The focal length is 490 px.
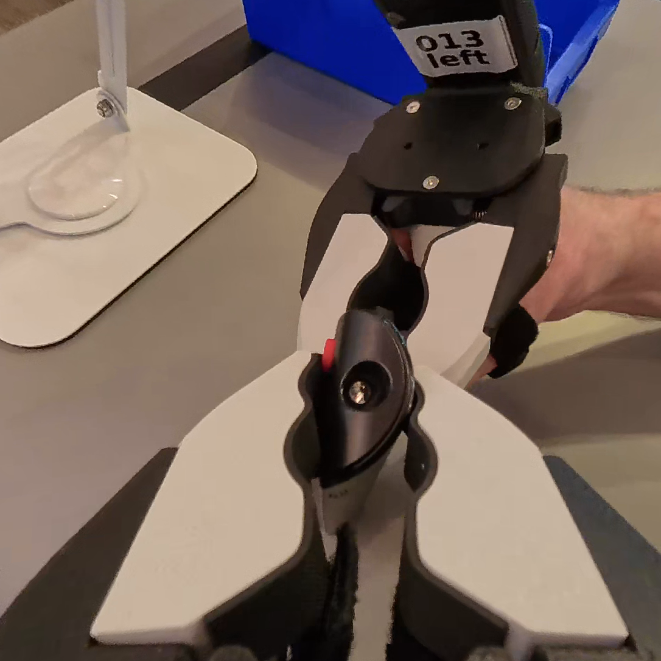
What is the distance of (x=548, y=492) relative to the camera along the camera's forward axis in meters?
0.077

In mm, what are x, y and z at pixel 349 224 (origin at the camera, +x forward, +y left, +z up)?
(205, -10, 40)

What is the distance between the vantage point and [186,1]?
546 mm

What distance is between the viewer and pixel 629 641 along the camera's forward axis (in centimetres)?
5.4

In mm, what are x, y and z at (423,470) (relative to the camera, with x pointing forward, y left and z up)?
(95, -20, -29)

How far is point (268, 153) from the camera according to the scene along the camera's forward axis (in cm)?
42.5

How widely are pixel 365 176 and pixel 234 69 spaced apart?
0.338 metres

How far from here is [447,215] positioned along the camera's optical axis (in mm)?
199

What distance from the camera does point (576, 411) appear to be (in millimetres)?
298

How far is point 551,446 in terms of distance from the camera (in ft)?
0.931

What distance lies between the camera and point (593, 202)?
0.779 feet

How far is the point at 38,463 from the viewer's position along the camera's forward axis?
0.271 m

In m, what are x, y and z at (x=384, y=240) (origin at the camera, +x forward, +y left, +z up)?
(0.193, -0.022, 0.032)
